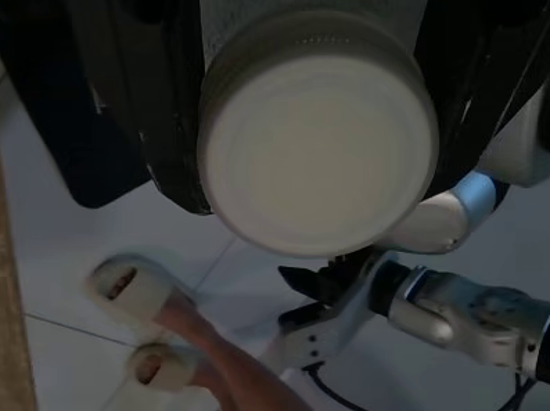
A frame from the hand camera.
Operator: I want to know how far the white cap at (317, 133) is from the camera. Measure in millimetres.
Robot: 77 mm
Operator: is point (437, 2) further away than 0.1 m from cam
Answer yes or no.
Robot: no
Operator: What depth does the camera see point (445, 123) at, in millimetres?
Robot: 84 mm
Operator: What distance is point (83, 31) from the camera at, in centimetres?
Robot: 6.7 cm
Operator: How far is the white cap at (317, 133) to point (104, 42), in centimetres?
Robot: 3.0 cm
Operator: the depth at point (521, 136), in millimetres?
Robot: 275 mm
